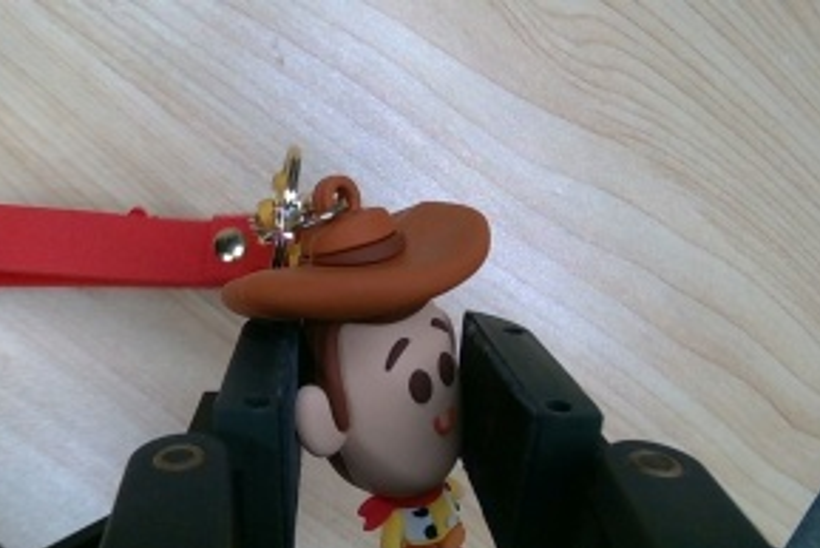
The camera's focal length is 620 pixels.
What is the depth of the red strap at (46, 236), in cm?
15.3
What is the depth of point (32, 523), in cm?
16.2
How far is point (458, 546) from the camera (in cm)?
10.0
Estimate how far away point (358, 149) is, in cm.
17.5
